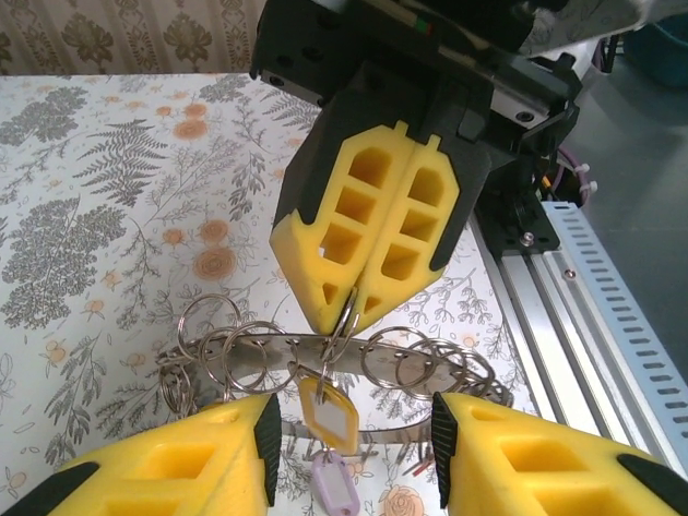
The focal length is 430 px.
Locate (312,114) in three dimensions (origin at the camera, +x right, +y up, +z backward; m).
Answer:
(-0.040, 0.187, -0.552)

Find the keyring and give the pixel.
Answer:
[289,348]

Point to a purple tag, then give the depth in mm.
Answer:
(336,481), 287 mm

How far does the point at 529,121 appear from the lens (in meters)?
0.147

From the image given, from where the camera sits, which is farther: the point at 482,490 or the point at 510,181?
the point at 510,181

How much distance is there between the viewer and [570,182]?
0.487 m

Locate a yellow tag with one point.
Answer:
(329, 414)

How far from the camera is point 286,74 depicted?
0.475 ft

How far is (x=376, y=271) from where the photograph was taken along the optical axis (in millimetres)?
126

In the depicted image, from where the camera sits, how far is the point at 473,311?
37.4 centimetres

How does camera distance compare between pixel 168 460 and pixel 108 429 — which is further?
pixel 108 429

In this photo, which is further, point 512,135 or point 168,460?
point 512,135

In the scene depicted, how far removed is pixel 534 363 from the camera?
347 millimetres

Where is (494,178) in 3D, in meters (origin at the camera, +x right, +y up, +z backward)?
(0.155, 0.082, -0.435)

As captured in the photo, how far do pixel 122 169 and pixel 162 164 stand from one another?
0.042 m

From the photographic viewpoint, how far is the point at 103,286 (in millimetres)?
378

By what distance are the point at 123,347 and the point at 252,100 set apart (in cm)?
36.4

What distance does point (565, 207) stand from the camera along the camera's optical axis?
1.512 ft

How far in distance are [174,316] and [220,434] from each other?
31.5 cm

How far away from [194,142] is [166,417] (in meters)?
0.327
